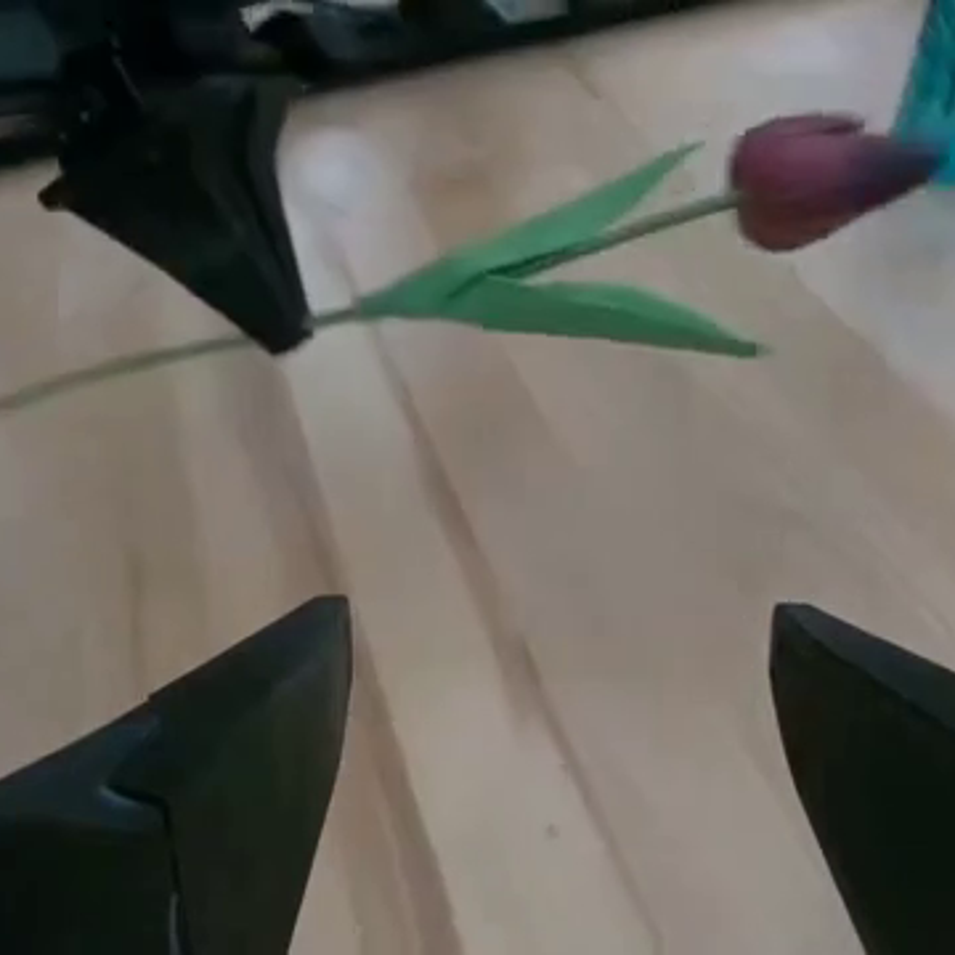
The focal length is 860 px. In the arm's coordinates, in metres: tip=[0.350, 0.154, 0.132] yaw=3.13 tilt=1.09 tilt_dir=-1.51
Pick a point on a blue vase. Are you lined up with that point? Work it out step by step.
Blue vase: at (945, 88)
Spot straight below the gripper: (610, 930)
Error right in the image ≈ 0.196 m
Error up in the image ≈ 0.360 m
Image right, in the arm's axes = (cos(yaw), sin(yaw)) = (cos(3.13), sin(3.13)) = (-1.000, 0.012)
Image up, in the arm's axes = (-sin(yaw), cos(yaw)) = (-0.012, -1.000)
Move = error right * image right + error up * image up = 0.196 * (-1.000, 0.012) + 0.360 * (-0.012, -1.000) = (-0.200, -0.358) m
New position = tip + move = (0.350, 0.154) + (-0.200, -0.358) = (0.150, -0.204) m
Distance to move = sqrt((-0.200)^2 + (-0.358)^2) = 0.410 m
Lined up (within 0.02 m)? 0.410 >= 0.02, so no
